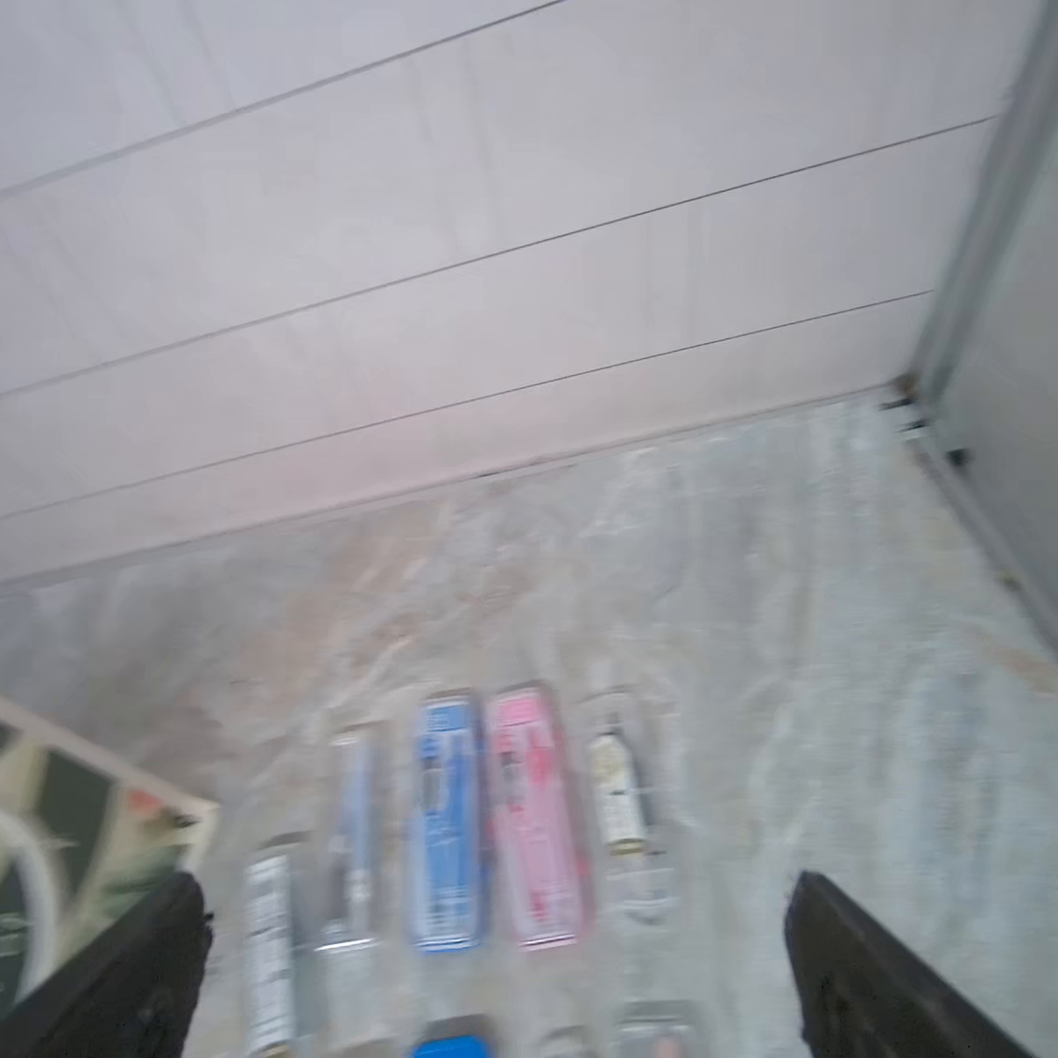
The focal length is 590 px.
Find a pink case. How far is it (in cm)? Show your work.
Pixel: (525, 758)
Edges: (495, 822), (570, 811)
Size in pixels = sqrt((570 - 495)^2 + (822 - 811)^2) = 76 px
Real size ≈ 5.1 cm
Distance from the camera = focal length * real size / size in pixels = 590 * 5.1 / 76 = 39.6 cm
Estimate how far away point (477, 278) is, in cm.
46.4
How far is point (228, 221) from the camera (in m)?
0.42
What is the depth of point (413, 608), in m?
0.52
